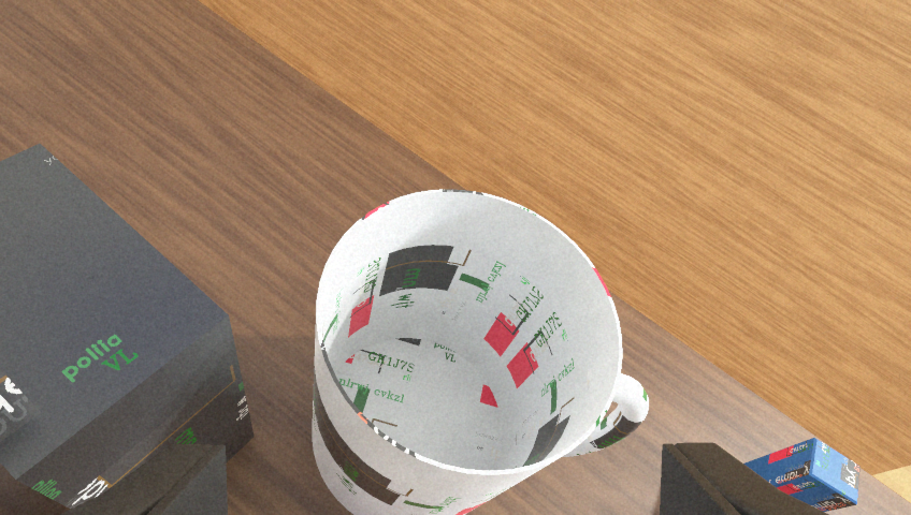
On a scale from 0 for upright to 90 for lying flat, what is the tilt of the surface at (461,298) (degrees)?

1°.

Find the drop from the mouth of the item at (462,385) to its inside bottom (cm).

11 cm.

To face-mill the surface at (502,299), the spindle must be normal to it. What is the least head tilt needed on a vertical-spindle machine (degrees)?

89°.

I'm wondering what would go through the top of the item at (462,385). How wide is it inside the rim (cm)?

9 cm.

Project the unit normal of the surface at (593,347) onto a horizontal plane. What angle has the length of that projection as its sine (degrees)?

89°.

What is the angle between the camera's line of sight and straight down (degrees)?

36°.

